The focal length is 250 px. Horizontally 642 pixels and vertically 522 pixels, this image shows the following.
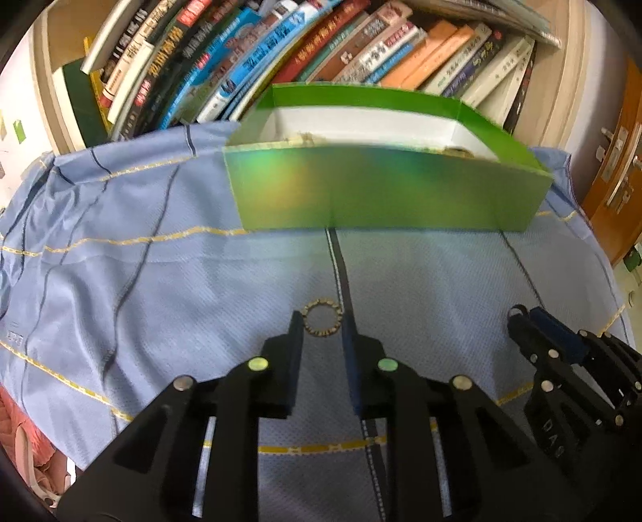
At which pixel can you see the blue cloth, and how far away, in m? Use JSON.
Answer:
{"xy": [161, 281], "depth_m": 0.159}

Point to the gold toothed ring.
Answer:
[322,321]

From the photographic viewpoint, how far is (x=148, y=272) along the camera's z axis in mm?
165

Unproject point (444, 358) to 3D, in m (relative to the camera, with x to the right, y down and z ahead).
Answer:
(0.074, 0.062, 0.126)

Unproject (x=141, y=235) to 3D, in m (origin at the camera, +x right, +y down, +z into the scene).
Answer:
(-0.174, -0.019, 0.192)

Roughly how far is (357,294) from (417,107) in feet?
0.94

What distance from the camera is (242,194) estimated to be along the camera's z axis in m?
0.16

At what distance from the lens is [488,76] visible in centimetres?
22.1

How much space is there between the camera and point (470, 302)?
15.0 cm

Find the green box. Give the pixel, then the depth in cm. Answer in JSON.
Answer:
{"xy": [381, 188], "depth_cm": 16.0}

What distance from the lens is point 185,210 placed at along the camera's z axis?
210 millimetres

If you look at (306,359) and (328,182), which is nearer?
(306,359)

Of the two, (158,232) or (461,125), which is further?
(461,125)

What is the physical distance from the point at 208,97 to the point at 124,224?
8.30 inches

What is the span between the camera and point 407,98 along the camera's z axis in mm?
272

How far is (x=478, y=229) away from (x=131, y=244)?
1.074 ft

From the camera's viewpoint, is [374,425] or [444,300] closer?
[374,425]

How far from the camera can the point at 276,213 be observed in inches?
6.94

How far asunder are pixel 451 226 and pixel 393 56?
23.8 centimetres

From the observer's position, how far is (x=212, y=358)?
125 millimetres
